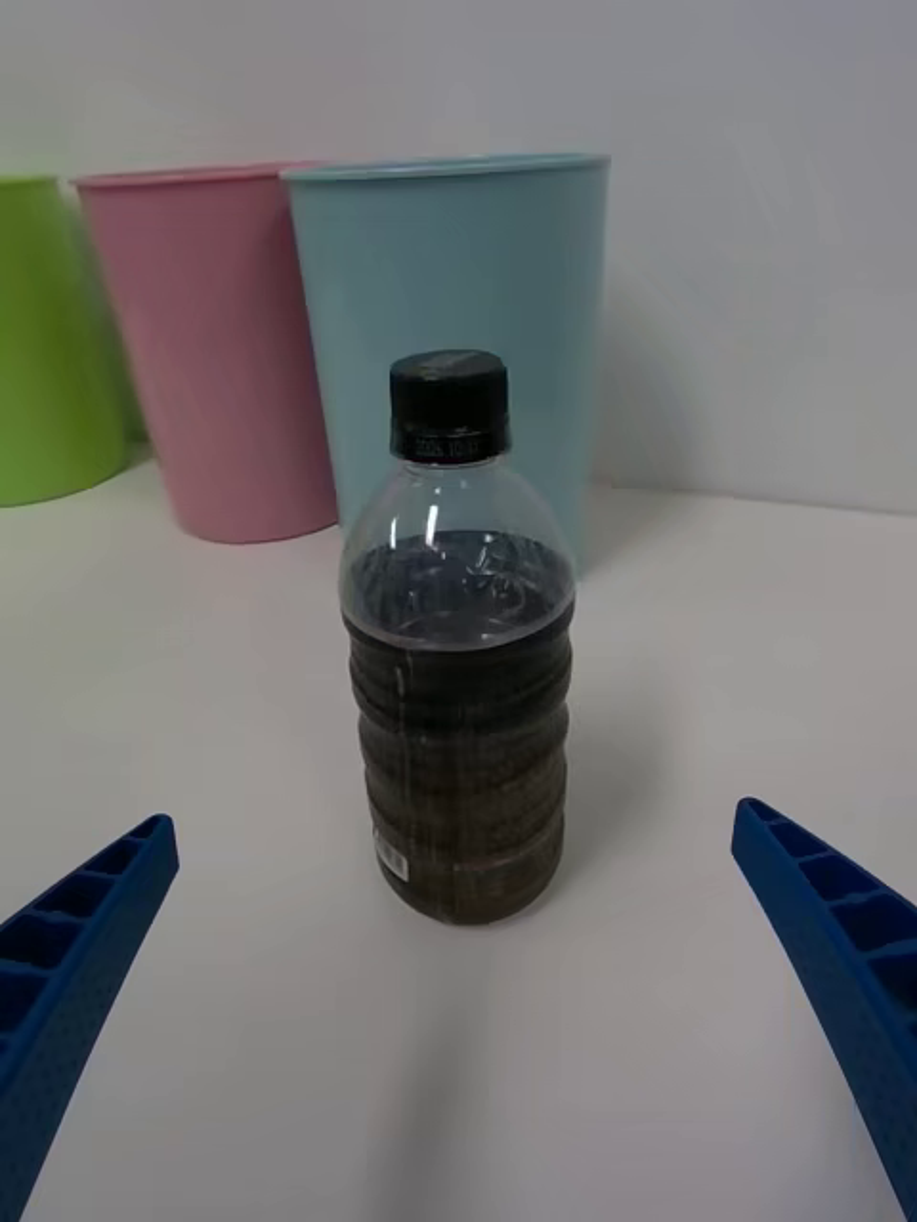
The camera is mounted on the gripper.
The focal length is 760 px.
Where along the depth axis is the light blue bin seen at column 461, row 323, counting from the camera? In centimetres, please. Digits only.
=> 34.1
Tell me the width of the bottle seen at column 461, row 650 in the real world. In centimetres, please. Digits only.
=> 6.2
